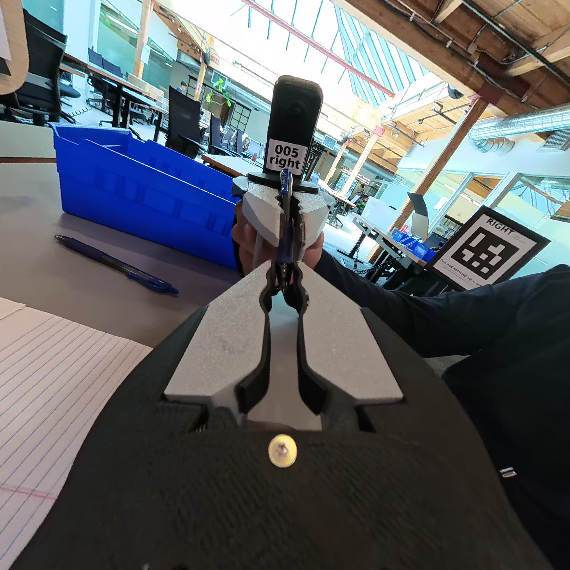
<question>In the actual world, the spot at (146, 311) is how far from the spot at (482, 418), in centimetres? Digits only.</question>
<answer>46</answer>
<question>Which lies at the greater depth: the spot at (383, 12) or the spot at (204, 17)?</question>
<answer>spot at (204, 17)</answer>
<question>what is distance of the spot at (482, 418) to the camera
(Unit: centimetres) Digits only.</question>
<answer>34</answer>
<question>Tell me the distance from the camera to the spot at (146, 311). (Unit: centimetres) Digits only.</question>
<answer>24</answer>
